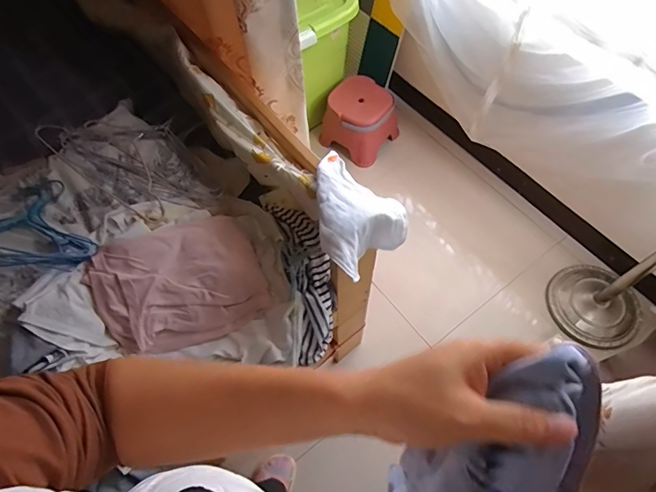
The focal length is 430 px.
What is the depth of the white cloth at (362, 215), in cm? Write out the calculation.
Edges: (318, 163), (402, 244)
True span ≈ 19.1 cm
Span in pixels = √((402 - 318)² + (244 - 163)²) = 117 px
Distance = focal length × true span / span in pixels = 430 × 19.1 / 117 = 70.2 cm
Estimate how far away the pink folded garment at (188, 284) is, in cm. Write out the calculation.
Edges: (94, 309), (259, 263)
True span ≈ 32.7 cm
Span in pixels = √((259 - 94)² + (309 - 263)²) = 171 px
Distance = focal length × true span / span in pixels = 430 × 32.7 / 171 = 82.2 cm
